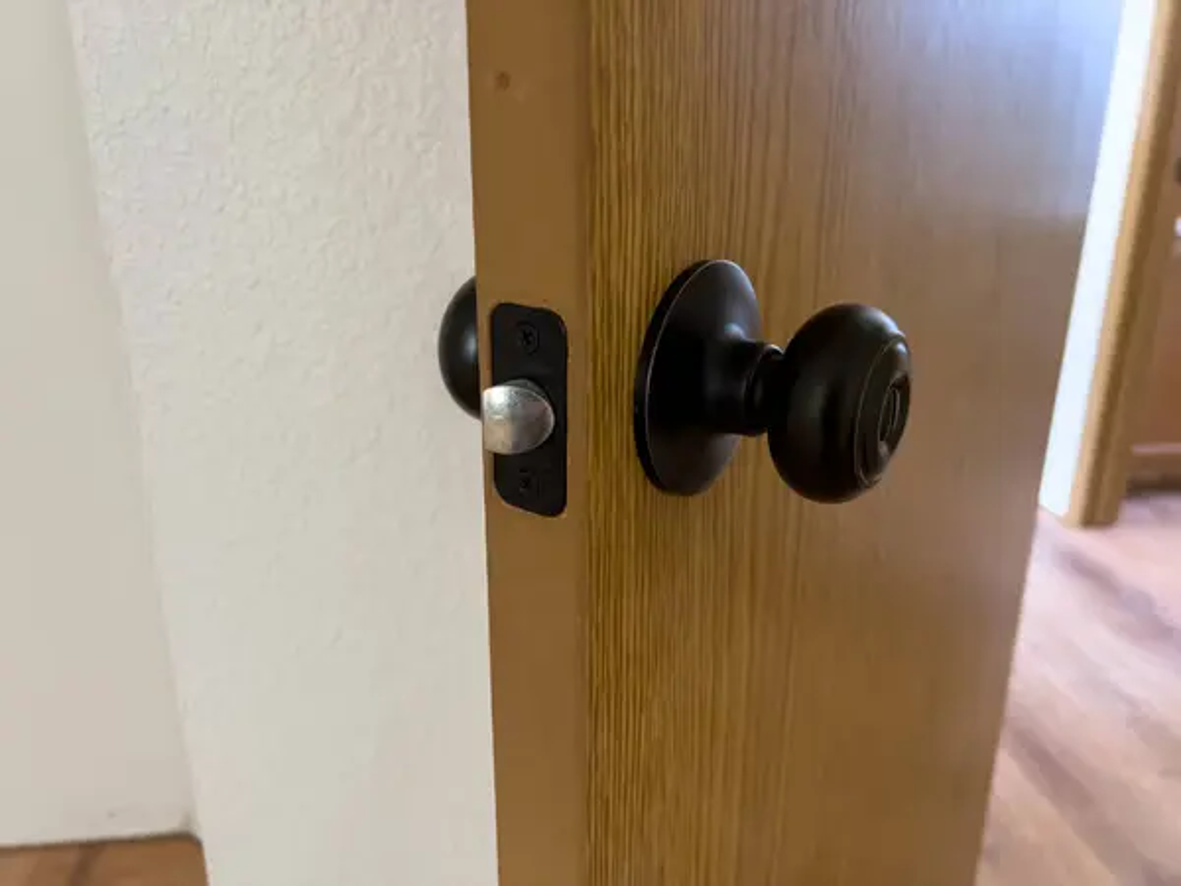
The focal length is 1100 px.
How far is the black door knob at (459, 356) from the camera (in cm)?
49.1
